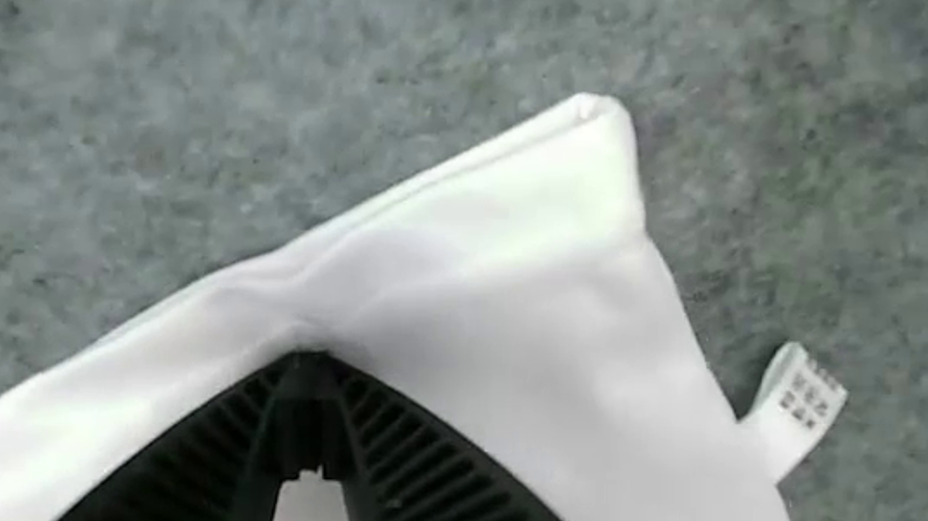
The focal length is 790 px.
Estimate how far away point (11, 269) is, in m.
0.112
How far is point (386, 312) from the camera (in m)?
0.114
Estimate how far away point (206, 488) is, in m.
0.094
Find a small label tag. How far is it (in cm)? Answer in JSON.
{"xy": [795, 395], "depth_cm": 12.1}
